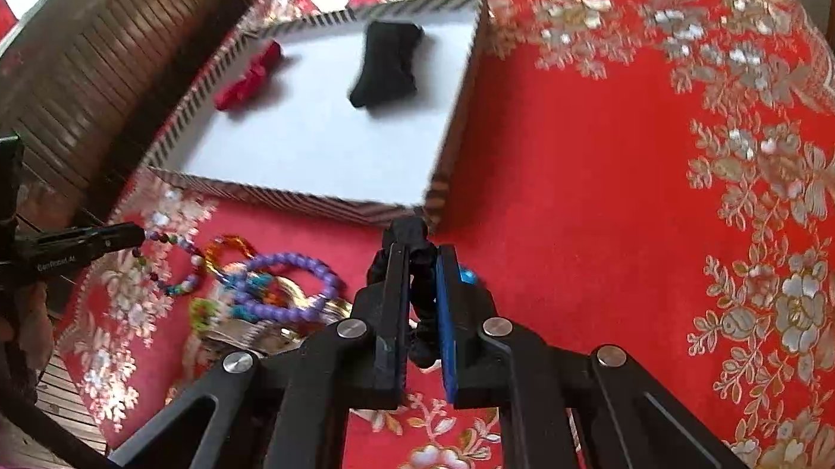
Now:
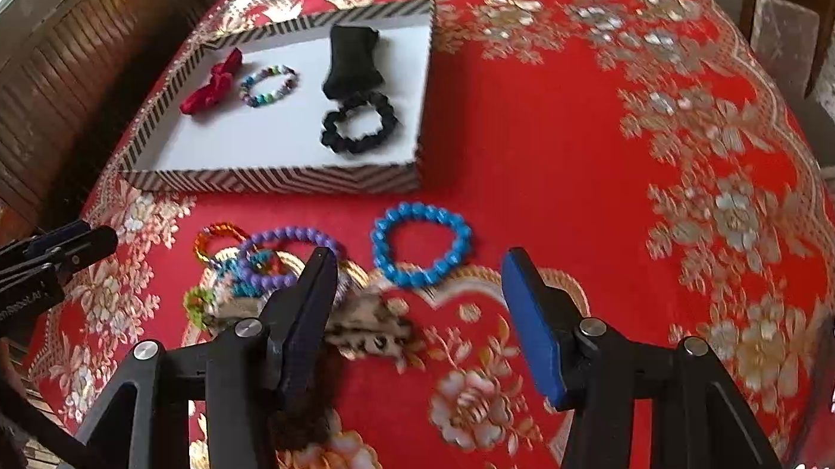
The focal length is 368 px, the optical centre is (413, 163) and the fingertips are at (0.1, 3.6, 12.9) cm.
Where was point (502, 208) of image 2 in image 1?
[528, 264]
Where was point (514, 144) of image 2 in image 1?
[557, 182]
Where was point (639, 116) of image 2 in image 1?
[713, 159]
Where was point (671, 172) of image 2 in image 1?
[738, 240]
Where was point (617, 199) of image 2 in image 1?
[668, 272]
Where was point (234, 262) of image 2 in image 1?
[237, 281]
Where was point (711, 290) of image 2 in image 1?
[746, 401]
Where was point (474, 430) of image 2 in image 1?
out of view
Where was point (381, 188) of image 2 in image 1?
[390, 223]
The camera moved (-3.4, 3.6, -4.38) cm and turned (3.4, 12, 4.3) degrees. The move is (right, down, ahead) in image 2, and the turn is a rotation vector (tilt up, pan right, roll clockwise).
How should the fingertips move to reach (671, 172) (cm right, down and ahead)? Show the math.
Match in image 1: (738, 240)
Lens distortion: too large to triangulate
Depth: about 22.9 cm
Right of the camera: about 19.5 cm
Down from the camera: about 0.6 cm
Offset = (right, down, depth) - fingertips = (19.5, 0.6, 22.9) - (0.1, 3.6, 12.9) = (19.4, -3.0, 10.0) cm
Would the fingertips close on that exact spot? no
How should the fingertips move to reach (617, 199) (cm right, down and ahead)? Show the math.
Match in image 1: (668, 272)
Lens distortion: too large to triangulate
Depth: about 22.8 cm
Right of the camera: about 14.3 cm
Down from the camera: about 2.5 cm
Offset = (right, down, depth) - fingertips = (14.3, 2.5, 22.8) - (0.1, 3.6, 12.9) = (14.2, -1.1, 9.9) cm
Would the fingertips close on that exact spot? no
